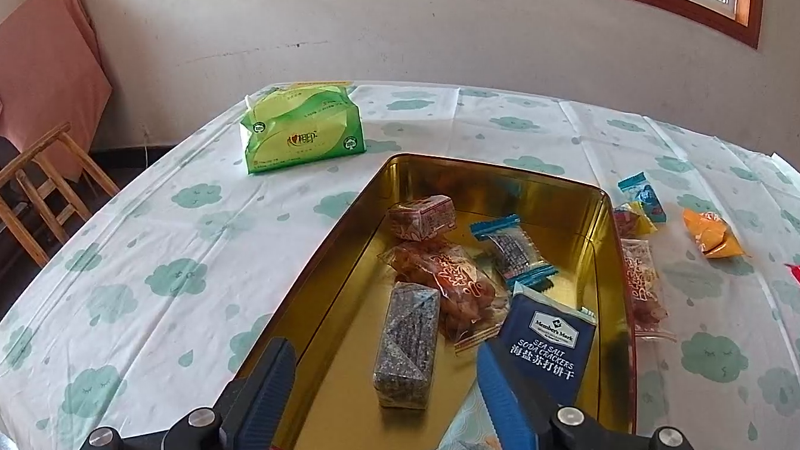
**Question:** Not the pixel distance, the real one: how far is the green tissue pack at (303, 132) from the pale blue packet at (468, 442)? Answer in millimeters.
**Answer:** 330 millimetres.

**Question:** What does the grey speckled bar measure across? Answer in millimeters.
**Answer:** 27 millimetres.

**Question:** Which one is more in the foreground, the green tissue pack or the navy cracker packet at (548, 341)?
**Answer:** The navy cracker packet.

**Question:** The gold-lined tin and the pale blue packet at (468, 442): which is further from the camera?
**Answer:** The gold-lined tin.

